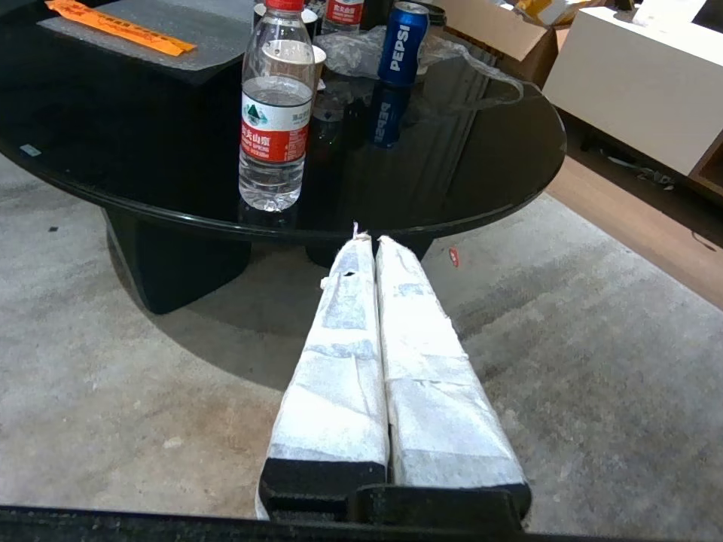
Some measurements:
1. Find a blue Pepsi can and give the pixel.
(402,41)
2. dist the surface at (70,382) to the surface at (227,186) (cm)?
50.1 centimeters
